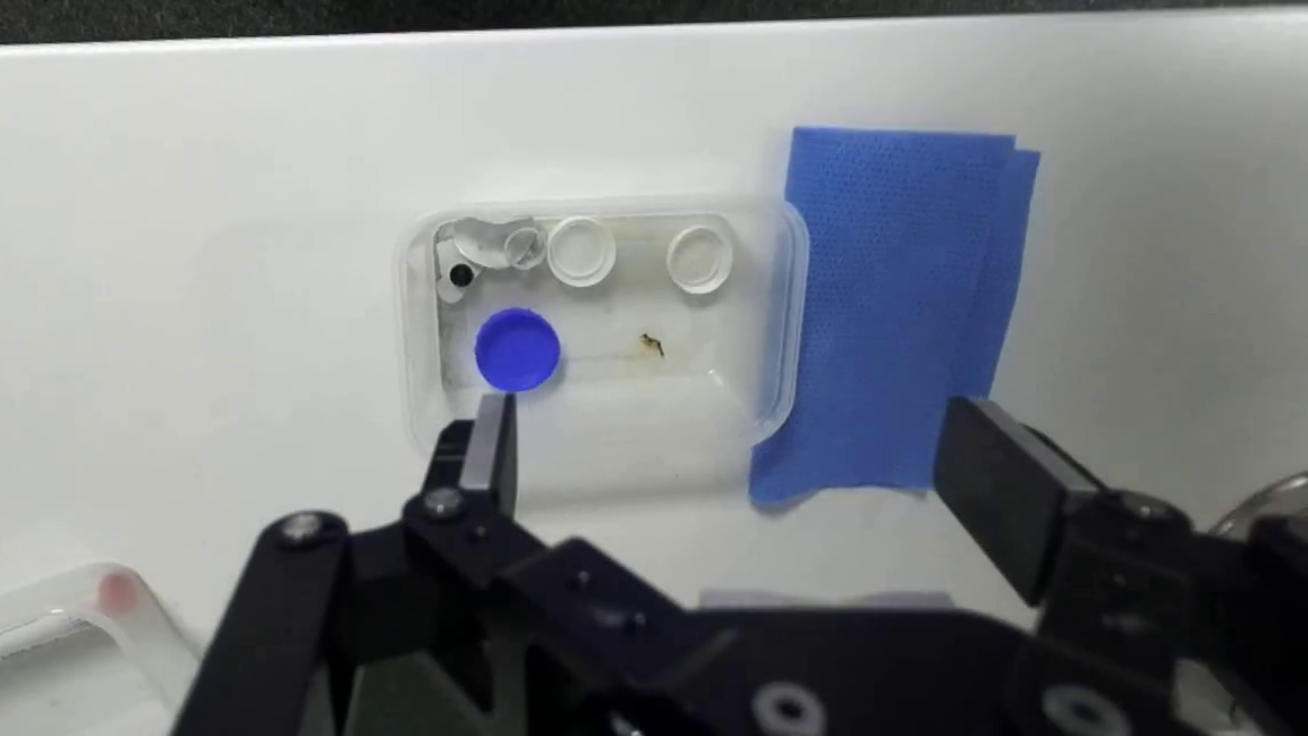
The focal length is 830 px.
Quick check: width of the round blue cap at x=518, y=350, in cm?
4
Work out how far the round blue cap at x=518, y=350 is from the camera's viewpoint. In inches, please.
15
